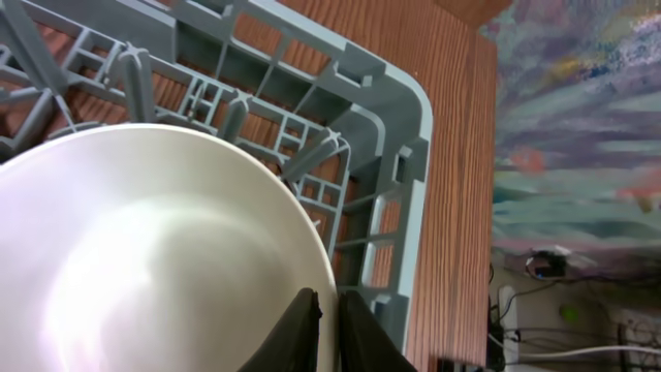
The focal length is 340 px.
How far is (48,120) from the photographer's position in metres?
0.203

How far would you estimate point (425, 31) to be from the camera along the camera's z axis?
396 millimetres

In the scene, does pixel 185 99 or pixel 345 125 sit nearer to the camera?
pixel 185 99

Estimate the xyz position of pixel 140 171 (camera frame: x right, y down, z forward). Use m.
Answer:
(-0.062, -0.004, 0.110)

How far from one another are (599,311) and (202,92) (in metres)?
2.092

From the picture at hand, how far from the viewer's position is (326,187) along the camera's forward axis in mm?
269

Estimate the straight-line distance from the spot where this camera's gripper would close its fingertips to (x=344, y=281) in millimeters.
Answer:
150

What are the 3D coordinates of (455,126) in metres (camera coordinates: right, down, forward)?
(0.145, -0.065, 0.379)

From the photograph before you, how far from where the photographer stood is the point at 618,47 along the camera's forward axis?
423mm

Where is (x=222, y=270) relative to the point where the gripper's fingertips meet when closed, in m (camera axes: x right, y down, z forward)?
(-0.040, -0.002, 0.032)

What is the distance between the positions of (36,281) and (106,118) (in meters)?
0.146

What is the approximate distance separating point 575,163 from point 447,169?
1.615 ft

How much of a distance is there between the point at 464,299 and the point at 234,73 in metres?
0.287

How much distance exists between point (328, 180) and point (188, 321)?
0.577 feet

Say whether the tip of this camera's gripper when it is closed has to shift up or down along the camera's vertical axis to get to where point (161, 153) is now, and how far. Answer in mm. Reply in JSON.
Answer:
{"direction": "up", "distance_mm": 45}

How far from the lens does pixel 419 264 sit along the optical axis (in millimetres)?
309

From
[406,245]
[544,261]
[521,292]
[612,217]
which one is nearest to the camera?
[406,245]

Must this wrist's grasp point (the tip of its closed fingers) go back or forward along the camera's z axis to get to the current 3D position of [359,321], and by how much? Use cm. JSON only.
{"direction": "back", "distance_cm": 2.4}

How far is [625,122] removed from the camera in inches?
21.19

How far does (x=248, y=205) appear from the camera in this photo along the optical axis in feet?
0.389

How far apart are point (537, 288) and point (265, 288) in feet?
5.610

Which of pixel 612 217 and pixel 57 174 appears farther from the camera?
pixel 612 217

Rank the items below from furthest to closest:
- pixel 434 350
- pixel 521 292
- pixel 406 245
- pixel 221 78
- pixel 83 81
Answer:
pixel 521 292
pixel 434 350
pixel 221 78
pixel 83 81
pixel 406 245

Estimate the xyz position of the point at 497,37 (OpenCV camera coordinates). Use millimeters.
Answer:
(230, -199, 450)

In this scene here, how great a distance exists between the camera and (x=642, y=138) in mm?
563

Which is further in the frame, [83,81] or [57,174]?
[83,81]

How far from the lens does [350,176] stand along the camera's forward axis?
11.33 inches
